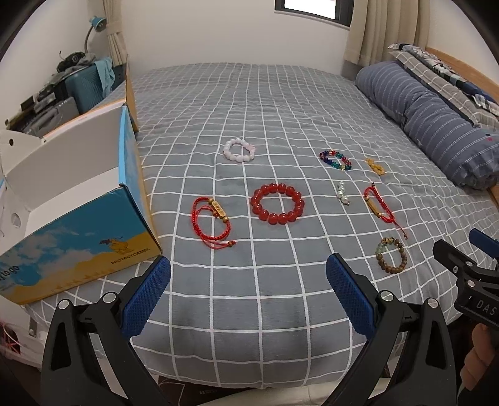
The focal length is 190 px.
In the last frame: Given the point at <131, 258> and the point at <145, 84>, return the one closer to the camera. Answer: the point at <131, 258>
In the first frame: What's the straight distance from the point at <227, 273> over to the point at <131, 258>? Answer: 115 mm
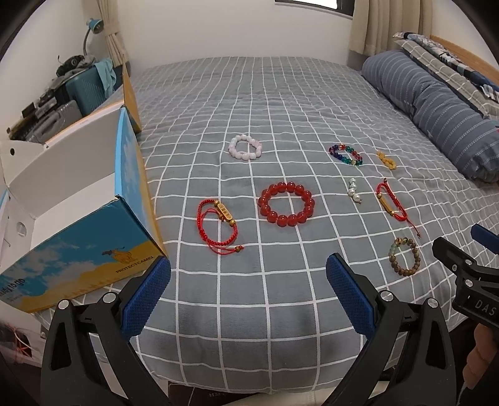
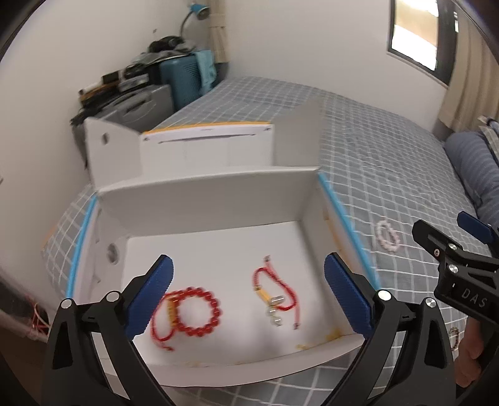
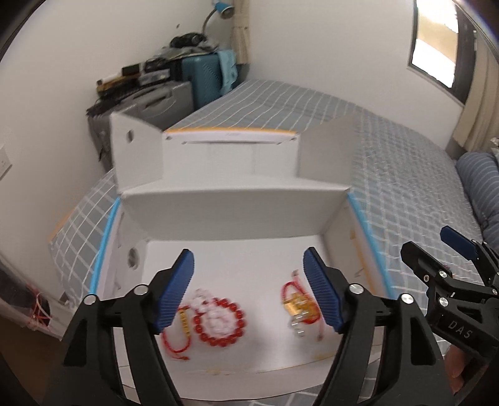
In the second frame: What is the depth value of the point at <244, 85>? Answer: 662 mm
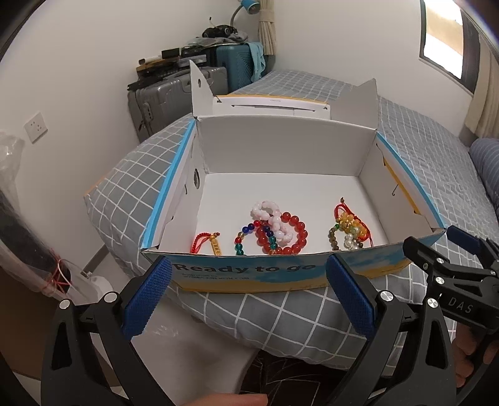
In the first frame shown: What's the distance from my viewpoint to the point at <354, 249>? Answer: 225 mm
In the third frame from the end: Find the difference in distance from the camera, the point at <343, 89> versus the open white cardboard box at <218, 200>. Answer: 615 mm
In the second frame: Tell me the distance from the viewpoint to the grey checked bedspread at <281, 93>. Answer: 590 mm
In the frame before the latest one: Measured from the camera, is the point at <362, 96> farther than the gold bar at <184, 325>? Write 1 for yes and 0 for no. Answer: 1
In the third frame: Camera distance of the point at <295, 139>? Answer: 344 mm
